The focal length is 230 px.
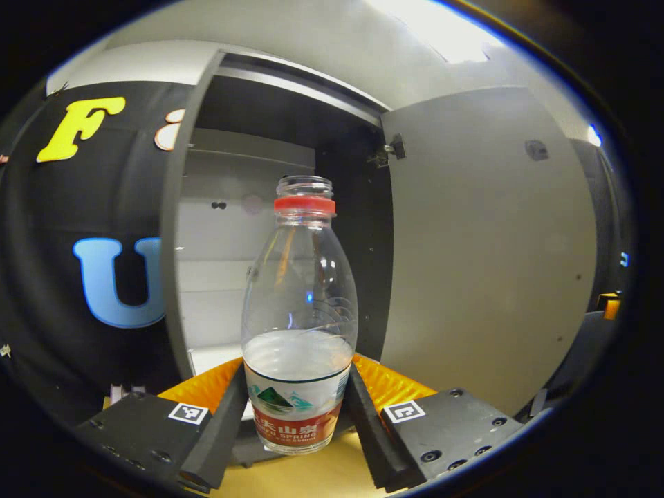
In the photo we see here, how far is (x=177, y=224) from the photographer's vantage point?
6.56 inches

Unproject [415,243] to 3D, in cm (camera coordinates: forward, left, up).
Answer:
(36.9, -14.7, 1.2)

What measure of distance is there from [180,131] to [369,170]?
0.387 m

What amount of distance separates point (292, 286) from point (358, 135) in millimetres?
501

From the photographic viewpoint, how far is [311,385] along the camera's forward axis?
9.0cm

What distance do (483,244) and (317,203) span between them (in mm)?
286

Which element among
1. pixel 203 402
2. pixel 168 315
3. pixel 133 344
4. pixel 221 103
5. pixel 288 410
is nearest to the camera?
pixel 203 402

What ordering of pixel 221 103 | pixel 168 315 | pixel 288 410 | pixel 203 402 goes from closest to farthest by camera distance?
pixel 203 402
pixel 288 410
pixel 168 315
pixel 221 103

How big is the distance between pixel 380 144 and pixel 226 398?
0.503 m

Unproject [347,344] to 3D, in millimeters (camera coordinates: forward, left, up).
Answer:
(102, -9, -54)

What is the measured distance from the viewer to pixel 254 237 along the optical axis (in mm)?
516

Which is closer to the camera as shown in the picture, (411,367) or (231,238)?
(411,367)

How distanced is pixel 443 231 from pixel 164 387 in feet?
2.984

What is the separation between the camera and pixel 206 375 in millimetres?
93

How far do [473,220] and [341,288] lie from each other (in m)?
0.286

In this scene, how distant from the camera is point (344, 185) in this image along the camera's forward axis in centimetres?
52.4

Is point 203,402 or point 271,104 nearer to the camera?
point 203,402

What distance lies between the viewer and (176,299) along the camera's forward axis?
163 mm

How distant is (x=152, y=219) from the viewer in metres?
0.472

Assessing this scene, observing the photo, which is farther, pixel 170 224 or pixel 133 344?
pixel 133 344

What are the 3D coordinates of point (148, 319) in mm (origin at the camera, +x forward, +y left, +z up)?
(439, 513, -233)

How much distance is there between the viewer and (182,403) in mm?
58

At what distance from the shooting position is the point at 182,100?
1.643 feet
